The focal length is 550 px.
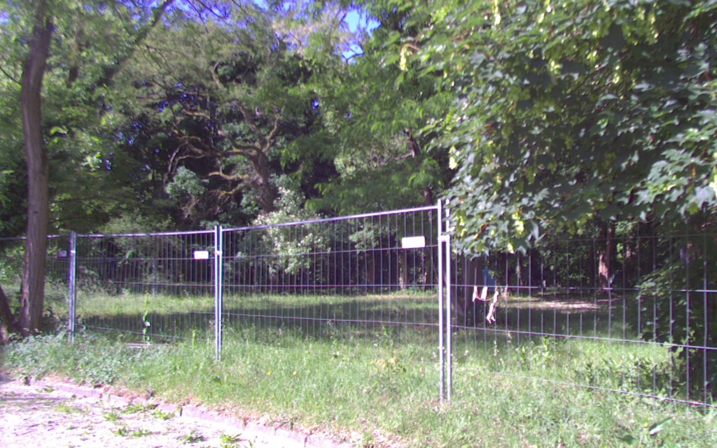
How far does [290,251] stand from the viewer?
26904 mm

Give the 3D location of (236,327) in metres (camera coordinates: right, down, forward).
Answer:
(-2.52, 2.12, 11.69)

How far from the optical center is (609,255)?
22.2 meters

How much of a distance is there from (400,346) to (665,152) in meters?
6.47

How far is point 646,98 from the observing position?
3.52 m

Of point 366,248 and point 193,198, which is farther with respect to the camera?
point 193,198

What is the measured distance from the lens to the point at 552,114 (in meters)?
3.40

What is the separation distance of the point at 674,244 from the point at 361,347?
5.16m

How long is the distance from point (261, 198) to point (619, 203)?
29.4 meters

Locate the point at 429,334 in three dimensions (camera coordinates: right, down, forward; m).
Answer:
(1.40, 2.10, 10.54)

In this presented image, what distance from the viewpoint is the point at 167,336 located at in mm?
10193

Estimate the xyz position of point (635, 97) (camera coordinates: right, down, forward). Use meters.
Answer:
(1.68, -0.75, 3.26)

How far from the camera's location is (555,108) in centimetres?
353

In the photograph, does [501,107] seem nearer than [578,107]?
Yes

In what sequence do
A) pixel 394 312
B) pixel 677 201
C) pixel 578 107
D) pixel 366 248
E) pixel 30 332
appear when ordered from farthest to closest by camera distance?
1. pixel 366 248
2. pixel 394 312
3. pixel 30 332
4. pixel 578 107
5. pixel 677 201

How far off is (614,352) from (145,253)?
3116 cm

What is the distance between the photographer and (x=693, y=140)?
9.45 ft

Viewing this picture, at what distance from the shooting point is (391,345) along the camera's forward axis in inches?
340

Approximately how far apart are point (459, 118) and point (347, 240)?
2823 cm

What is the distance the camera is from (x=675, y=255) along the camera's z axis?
523cm

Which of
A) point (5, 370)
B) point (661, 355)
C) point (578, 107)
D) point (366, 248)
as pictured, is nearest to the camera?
point (578, 107)

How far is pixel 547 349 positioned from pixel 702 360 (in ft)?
8.65

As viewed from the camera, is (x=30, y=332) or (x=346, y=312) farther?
(x=346, y=312)
